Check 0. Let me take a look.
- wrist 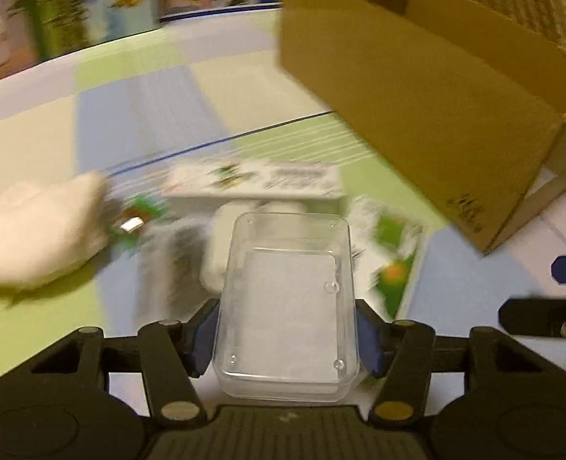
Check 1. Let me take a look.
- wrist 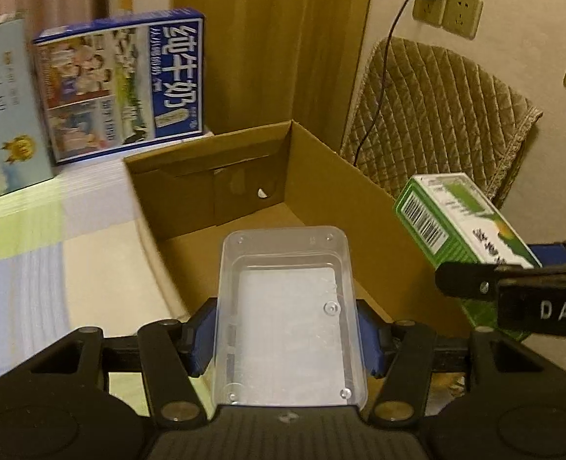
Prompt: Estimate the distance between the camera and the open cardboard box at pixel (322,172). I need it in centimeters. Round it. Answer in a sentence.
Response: The open cardboard box at pixel (322,172) lies at roughly 42 cm from the camera.

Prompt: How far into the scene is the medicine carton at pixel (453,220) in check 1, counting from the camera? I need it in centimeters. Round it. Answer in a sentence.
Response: The medicine carton at pixel (453,220) in check 1 has a depth from the camera of 19 cm.

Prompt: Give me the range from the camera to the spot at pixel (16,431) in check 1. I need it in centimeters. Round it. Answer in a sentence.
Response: Seen from the camera, the spot at pixel (16,431) in check 1 lies at a depth of 4 cm.

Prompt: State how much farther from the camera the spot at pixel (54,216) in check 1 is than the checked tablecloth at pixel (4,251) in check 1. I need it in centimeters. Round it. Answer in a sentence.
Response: Compared with the checked tablecloth at pixel (4,251) in check 1, the spot at pixel (54,216) in check 1 is farther from the lens by 6 cm.

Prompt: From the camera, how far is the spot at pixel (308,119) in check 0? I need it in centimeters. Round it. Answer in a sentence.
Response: Measured from the camera, the spot at pixel (308,119) in check 0 is 36 cm away.

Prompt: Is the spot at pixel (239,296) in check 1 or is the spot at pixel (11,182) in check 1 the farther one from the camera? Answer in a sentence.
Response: Of the two, the spot at pixel (239,296) in check 1 and the spot at pixel (11,182) in check 1, the farther is the spot at pixel (11,182) in check 1.

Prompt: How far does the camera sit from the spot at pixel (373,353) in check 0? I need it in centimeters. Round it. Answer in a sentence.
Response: As far as I can tell, the spot at pixel (373,353) in check 0 is 11 cm from the camera.

